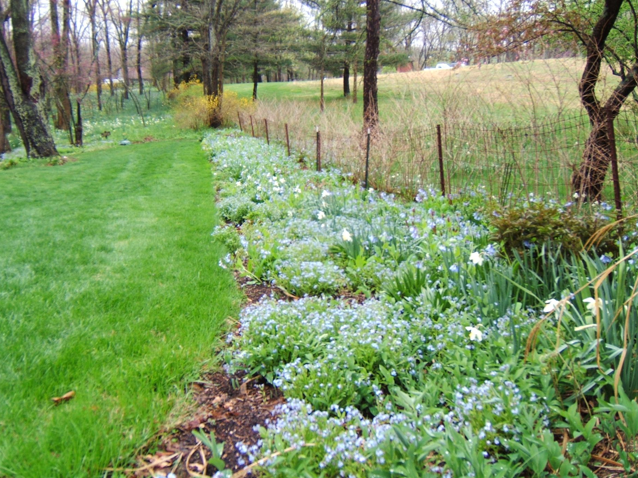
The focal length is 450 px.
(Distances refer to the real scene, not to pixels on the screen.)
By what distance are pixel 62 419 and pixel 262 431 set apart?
951mm

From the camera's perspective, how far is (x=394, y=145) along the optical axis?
658 centimetres

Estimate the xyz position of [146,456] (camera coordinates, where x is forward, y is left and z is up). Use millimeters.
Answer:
(2022, 770, -975)

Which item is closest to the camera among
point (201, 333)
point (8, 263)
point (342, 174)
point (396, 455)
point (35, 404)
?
point (396, 455)

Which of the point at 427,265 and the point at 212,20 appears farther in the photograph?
the point at 212,20

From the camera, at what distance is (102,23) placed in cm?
2716

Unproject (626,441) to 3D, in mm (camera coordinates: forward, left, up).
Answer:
(1841, -1213, -801)

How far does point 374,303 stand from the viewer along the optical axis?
3.01 meters

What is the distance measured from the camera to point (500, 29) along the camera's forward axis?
257 inches

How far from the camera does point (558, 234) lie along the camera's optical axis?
9.68 ft

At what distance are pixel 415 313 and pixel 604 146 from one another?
11.3 ft

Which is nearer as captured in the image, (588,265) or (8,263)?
(588,265)

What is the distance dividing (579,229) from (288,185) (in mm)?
4312

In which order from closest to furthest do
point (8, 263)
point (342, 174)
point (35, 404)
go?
point (35, 404)
point (8, 263)
point (342, 174)

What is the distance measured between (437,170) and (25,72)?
11806 millimetres

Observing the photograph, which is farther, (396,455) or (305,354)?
(305,354)

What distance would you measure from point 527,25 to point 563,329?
554 cm

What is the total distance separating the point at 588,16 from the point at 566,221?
5.47 m

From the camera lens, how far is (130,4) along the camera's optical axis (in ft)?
92.6

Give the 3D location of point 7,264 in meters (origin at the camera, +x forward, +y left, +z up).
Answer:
(4.12, 2.89, -0.24)

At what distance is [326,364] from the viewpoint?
244cm

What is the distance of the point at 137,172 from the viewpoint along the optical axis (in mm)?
10172

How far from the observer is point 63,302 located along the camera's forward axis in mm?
3388
